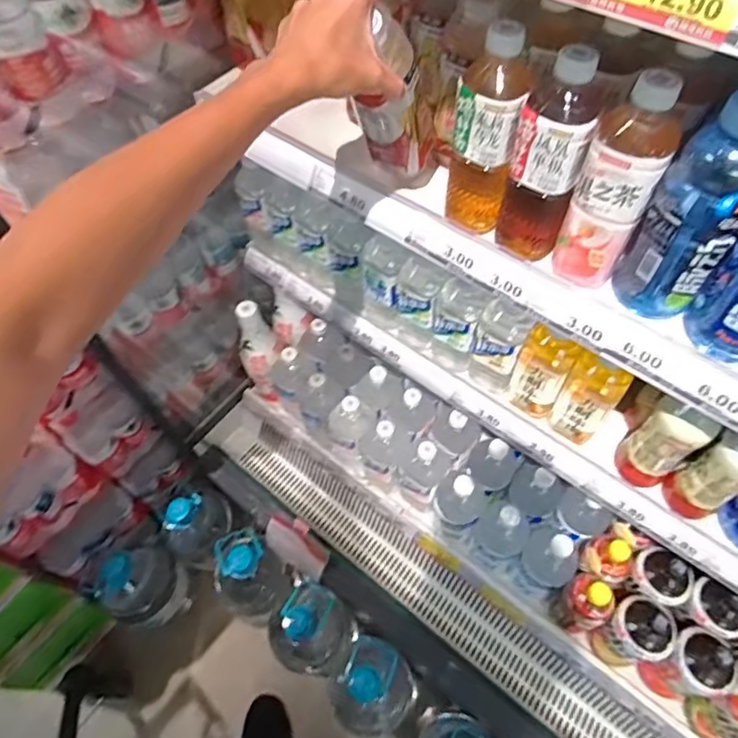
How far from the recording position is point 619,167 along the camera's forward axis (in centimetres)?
39.8

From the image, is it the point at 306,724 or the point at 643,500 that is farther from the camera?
the point at 306,724

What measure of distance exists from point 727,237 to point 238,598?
1.221 m

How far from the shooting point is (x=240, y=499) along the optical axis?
133.2 centimetres

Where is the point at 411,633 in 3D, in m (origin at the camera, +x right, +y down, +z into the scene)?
(0.109, 0.651, 1.437)

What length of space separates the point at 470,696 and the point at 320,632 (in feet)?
1.360

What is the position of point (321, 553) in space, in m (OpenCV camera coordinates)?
(-0.091, 0.353, 1.111)

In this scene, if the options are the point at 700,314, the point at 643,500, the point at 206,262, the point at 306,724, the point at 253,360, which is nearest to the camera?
the point at 700,314

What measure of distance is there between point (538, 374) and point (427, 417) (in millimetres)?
386

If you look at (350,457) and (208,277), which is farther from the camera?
(350,457)

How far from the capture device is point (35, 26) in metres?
0.570

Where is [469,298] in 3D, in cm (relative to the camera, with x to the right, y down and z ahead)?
(13.2, -9.4, 69.9)

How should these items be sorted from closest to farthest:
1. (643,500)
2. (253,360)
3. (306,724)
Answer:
(643,500) → (253,360) → (306,724)

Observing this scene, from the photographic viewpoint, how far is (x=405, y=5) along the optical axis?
55.9 cm

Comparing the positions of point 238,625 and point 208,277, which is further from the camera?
point 238,625

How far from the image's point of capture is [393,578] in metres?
1.176

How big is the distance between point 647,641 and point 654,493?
0.898 feet

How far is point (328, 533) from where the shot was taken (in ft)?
4.036

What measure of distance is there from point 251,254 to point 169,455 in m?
0.578

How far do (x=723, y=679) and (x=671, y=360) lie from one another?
58.7cm

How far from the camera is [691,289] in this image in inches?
17.75

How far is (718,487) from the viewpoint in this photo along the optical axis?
24.21 inches

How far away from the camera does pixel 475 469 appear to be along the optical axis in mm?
1018
